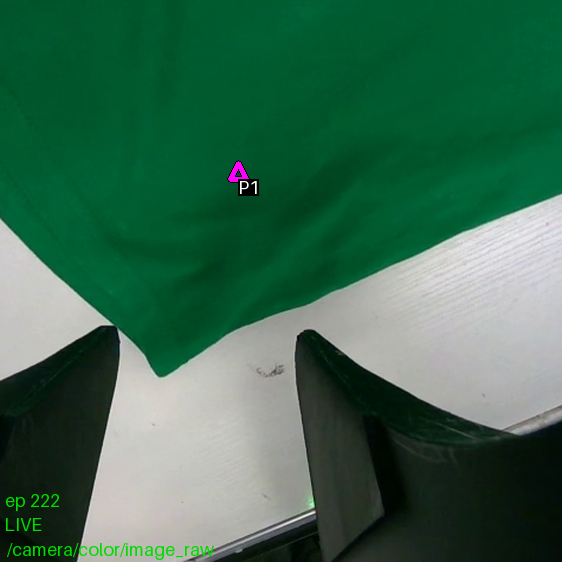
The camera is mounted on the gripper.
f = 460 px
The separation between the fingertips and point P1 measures 9.6 cm.
